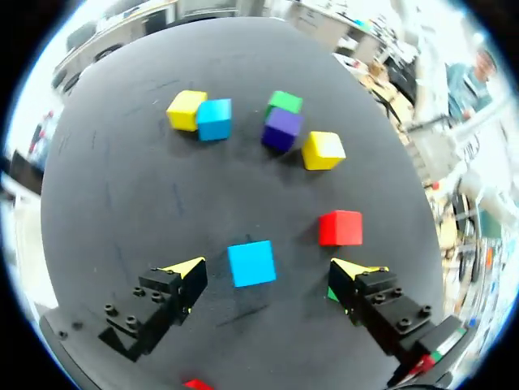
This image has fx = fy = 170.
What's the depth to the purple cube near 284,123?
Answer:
15.2 cm.
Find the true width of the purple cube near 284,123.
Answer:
3.1 cm.
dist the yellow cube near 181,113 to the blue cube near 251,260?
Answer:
15.0 cm.
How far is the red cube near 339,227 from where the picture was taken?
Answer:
13.6 cm.
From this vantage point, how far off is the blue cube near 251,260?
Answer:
11.6 cm.
